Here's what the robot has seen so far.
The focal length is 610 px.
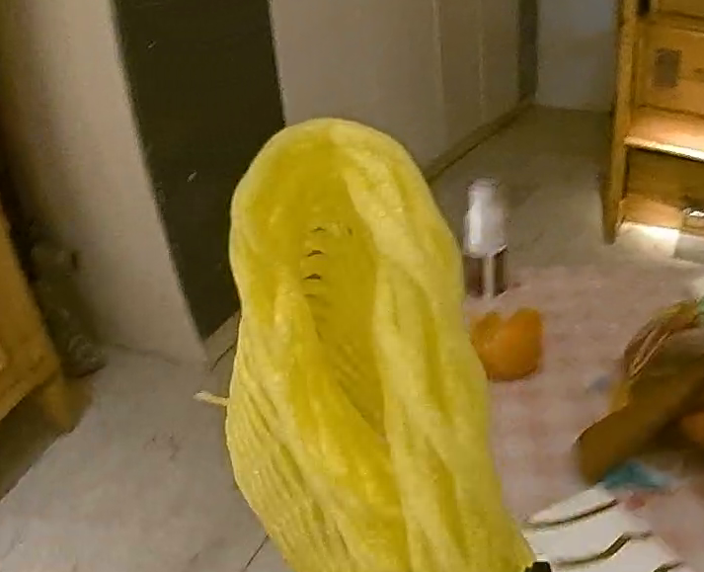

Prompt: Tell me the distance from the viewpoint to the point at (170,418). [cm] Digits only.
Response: 108.7

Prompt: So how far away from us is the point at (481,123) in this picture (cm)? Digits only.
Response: 220.1

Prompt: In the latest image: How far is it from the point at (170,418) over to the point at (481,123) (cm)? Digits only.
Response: 161.2

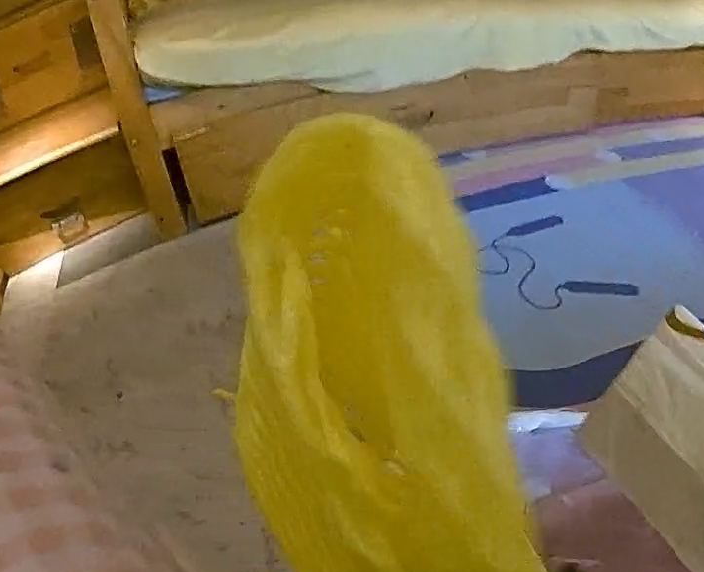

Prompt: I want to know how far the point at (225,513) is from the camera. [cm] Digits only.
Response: 67.8

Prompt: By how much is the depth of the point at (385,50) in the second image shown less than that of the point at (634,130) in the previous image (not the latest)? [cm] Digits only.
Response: 22.5

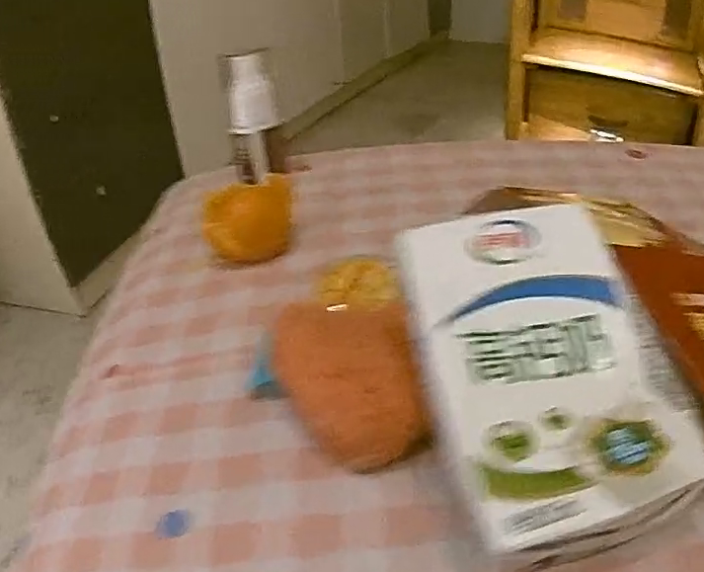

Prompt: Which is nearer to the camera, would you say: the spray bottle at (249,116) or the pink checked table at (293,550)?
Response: pink checked table

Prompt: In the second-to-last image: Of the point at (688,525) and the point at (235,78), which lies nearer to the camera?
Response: point at (688,525)

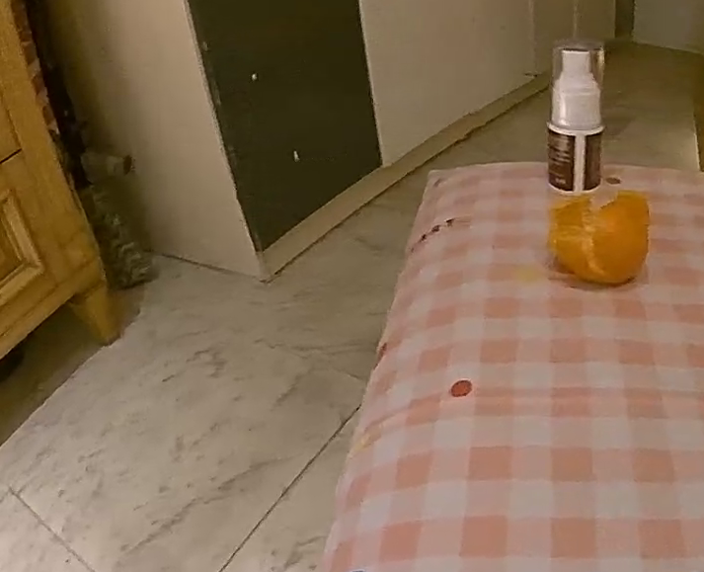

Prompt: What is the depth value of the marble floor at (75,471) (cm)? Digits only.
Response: 84.7

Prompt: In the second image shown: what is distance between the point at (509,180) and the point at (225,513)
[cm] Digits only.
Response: 84.2

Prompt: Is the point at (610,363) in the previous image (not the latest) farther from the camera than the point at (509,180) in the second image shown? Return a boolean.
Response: False

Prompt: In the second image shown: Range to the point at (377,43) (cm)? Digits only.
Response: 110.3

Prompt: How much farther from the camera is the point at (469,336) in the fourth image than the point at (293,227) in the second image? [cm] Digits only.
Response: 15.0

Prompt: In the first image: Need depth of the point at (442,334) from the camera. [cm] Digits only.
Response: 9.9

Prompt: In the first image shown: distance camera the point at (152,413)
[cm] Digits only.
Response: 110.8

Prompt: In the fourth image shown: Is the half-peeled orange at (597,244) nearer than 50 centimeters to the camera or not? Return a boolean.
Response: True

